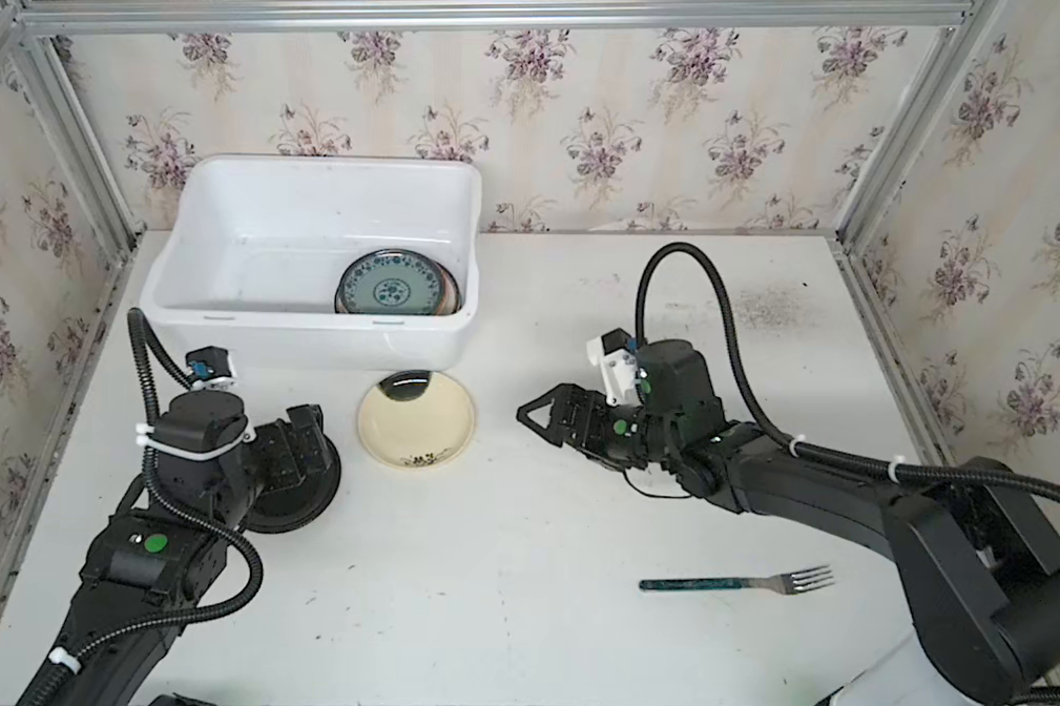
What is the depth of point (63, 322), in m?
1.105
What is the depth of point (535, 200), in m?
1.252
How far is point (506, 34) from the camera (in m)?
1.061
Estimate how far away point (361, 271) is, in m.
1.122
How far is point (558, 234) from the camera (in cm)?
128.0
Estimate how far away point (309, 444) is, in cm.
72.5
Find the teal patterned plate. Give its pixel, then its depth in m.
(385, 281), 1.116 m
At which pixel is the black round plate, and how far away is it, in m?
(308, 493), 0.934 m
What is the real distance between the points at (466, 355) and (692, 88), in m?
0.510
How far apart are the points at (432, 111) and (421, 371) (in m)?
0.392
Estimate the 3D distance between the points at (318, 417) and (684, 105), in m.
0.720
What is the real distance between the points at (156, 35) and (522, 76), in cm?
51.5
